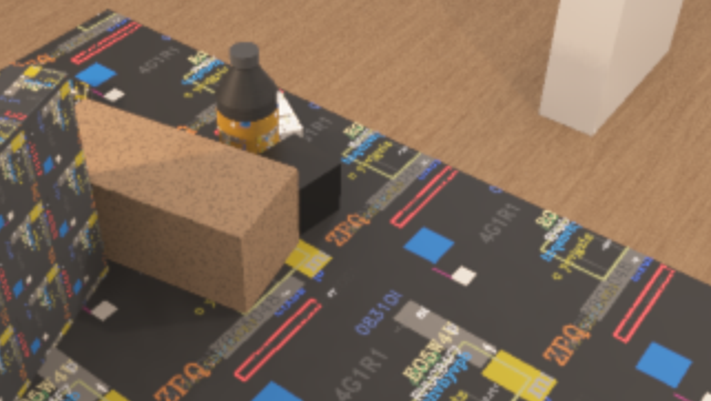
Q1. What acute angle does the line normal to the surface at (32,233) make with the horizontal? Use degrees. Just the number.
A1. 0

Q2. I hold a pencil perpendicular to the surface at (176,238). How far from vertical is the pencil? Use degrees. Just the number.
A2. 90

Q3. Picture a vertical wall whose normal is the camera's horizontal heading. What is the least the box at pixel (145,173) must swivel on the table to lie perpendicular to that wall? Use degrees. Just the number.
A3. 66

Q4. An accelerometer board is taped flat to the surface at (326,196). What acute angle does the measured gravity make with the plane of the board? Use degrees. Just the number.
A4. 0

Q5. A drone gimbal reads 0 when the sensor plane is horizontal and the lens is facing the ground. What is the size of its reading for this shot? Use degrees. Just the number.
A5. 48

